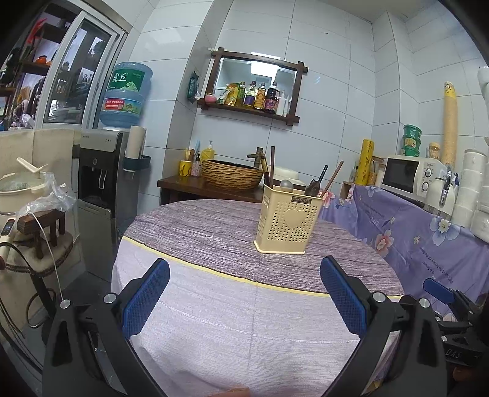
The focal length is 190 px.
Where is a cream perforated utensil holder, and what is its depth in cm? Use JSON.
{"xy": [287, 215], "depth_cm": 42.0}
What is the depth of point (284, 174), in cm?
93.8
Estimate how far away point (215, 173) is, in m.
1.018
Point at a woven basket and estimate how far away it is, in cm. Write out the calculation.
Position in the image: (223, 174)
Edge pixels: (229, 189), (233, 163)
Apparent span = sqrt((233 - 229)**2 + (189 - 163)**2) = 26 px
Actual span ~ 14.5 cm
Distance = focal length * actual span / apparent span = 190 * 14.5 / 26 = 106.0 cm
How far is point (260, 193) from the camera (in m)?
1.132
